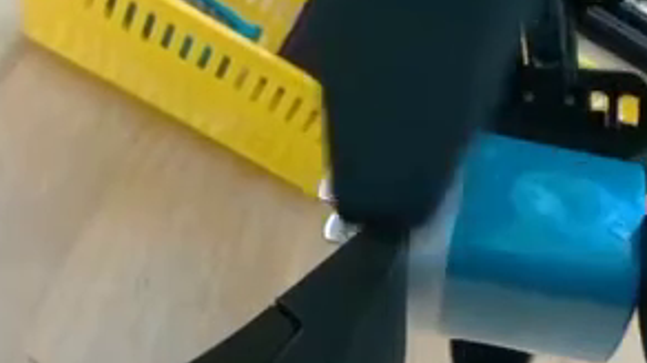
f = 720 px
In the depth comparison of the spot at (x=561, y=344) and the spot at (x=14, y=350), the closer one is the spot at (x=561, y=344).
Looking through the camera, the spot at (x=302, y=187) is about 11 inches away.
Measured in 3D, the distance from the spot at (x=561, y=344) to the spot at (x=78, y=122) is 8 inches.
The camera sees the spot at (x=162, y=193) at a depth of 10 inches.
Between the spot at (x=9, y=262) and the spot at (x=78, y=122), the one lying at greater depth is the spot at (x=78, y=122).
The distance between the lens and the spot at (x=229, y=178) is 11 inches.
